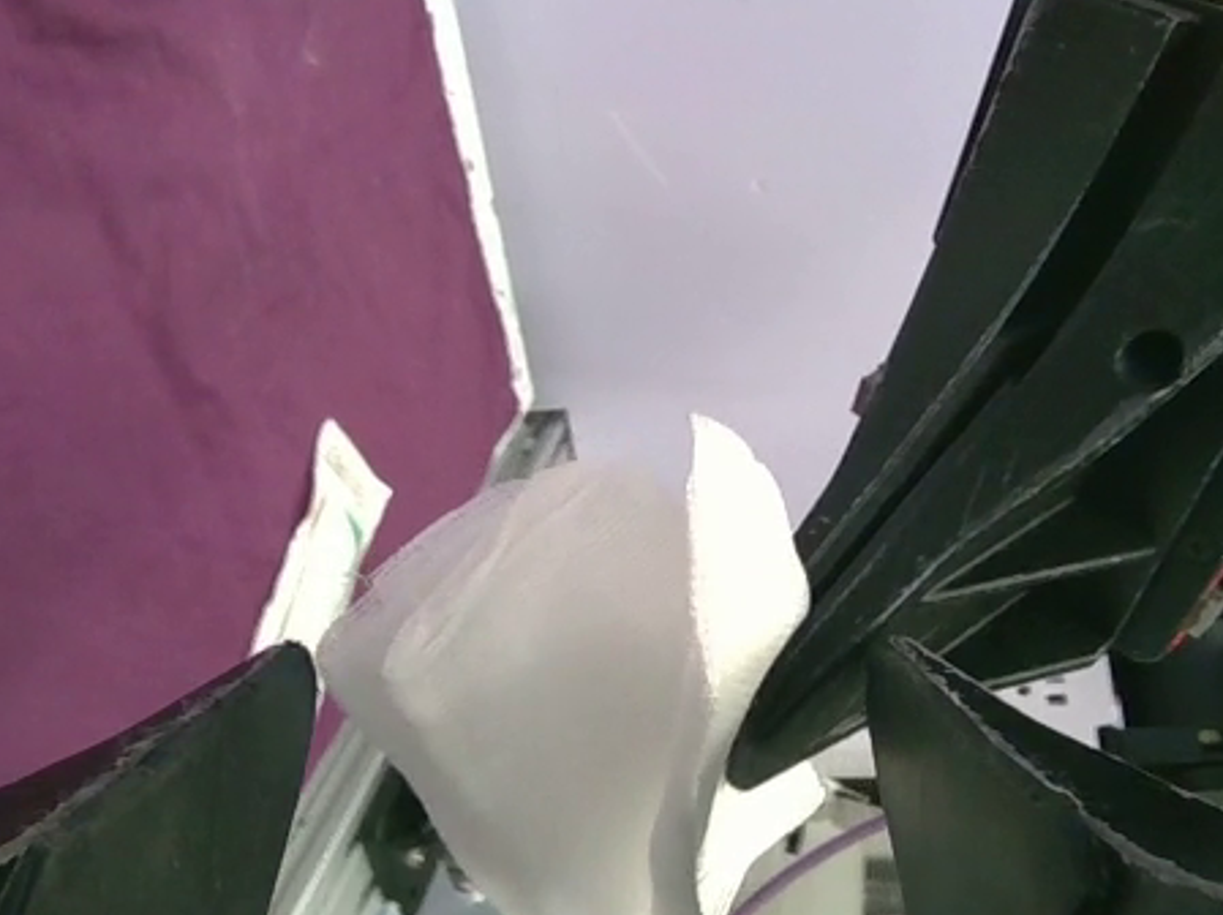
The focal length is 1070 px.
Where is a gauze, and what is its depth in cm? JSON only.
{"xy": [576, 714], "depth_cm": 13.3}
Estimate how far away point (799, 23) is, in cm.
64.2
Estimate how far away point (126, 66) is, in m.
0.35
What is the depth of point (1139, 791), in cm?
9.0
